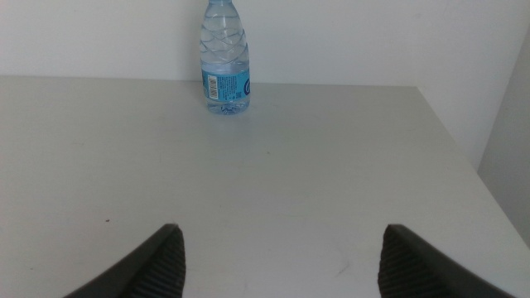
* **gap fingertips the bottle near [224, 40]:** 40.9 centimeters.
